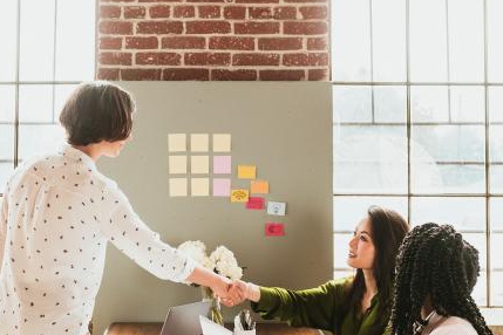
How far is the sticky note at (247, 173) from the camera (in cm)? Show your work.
Endpoints: (237, 172), (256, 172)
Physical span ~ 9.9 cm
Span in pixels = 256 - 237 = 19 px
Focal length ~ 680 px
Depth = focal length * physical span / span in pixels = 680 * 9.9 / 19 = 354.3 cm
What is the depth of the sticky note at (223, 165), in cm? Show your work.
Endpoints: (222, 155), (222, 174)
Physical span ~ 9.9 cm
Span in pixels = 174 - 155 = 19 px
Depth = focal length * physical span / span in pixels = 680 * 9.9 / 19 = 354.3 cm
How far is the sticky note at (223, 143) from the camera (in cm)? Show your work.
Endpoints: (212, 143), (231, 143)
Physical span ~ 9.8 cm
Span in pixels = 231 - 212 = 19 px
Depth = focal length * physical span / span in pixels = 680 * 9.8 / 19 = 350.7 cm
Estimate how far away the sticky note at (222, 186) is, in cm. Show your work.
Endpoints: (221, 177), (221, 196)
Physical span ~ 9.8 cm
Span in pixels = 196 - 177 = 19 px
Depth = focal length * physical span / span in pixels = 680 * 9.8 / 19 = 350.7 cm
